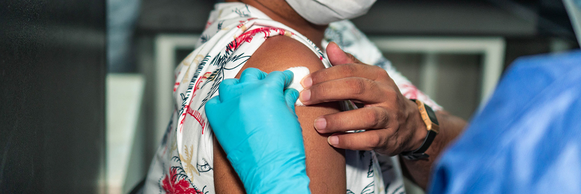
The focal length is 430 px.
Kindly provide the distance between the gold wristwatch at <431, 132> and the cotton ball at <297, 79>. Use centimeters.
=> 21.0cm
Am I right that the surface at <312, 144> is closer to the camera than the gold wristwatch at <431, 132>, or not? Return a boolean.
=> true
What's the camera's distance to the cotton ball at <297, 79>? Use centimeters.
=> 41.8cm
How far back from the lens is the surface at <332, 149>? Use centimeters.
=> 42.2cm
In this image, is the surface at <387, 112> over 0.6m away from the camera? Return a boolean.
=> false
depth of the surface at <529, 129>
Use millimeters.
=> 221mm
